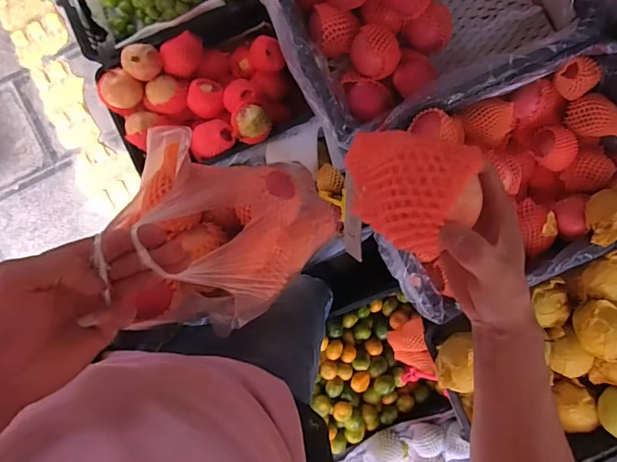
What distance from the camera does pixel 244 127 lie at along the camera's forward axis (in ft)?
3.374

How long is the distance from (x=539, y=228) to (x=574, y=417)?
35.6 cm

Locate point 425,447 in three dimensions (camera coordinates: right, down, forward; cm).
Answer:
(28.4, 50.7, 101.7)

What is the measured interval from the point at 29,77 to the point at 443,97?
1346 millimetres

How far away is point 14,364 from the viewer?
0.303 m

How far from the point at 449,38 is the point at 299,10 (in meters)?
0.284

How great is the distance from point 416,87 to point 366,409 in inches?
31.96

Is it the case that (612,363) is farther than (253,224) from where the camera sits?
Yes

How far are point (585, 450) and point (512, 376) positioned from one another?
0.593 m

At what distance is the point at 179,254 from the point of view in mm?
343

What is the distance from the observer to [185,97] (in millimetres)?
1129

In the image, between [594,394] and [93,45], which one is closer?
[594,394]

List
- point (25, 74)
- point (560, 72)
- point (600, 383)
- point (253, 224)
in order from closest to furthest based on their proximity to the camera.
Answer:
1. point (253, 224)
2. point (560, 72)
3. point (600, 383)
4. point (25, 74)

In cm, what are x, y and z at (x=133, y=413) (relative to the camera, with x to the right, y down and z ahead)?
(-11.3, 12.0, 32.1)

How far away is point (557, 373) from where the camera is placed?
2.515 feet

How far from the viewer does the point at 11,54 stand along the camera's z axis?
1.423 m

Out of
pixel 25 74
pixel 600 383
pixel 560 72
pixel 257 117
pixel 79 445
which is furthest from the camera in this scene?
pixel 25 74

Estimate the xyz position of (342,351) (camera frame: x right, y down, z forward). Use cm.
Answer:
(9.3, 29.4, 107.5)

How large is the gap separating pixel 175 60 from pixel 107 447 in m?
0.987

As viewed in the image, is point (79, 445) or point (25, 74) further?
point (25, 74)

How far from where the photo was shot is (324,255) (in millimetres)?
1082

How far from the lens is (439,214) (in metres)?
0.273

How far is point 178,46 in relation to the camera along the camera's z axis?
107.8 cm
